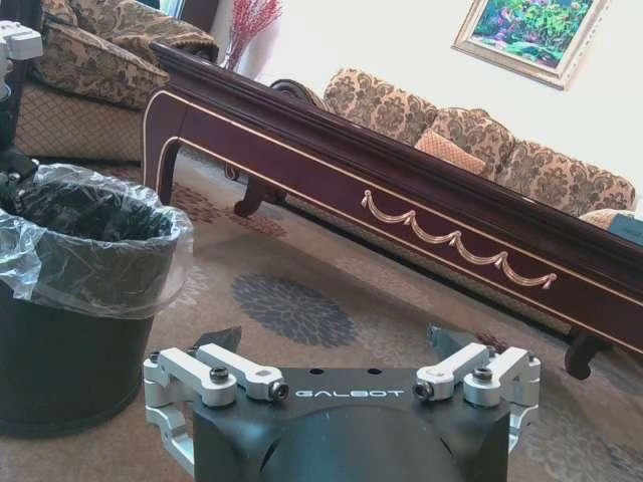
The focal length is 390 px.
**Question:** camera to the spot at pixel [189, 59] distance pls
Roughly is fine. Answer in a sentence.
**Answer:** From the lens, the spot at pixel [189, 59] is about 923 mm away.

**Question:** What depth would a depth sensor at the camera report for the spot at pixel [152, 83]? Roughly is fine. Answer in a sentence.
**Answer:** From where the picture was taken, the spot at pixel [152, 83] is about 1471 mm away.

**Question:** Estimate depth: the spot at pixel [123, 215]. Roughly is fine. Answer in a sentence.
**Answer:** The estimated depth of the spot at pixel [123, 215] from the camera is 600 mm.

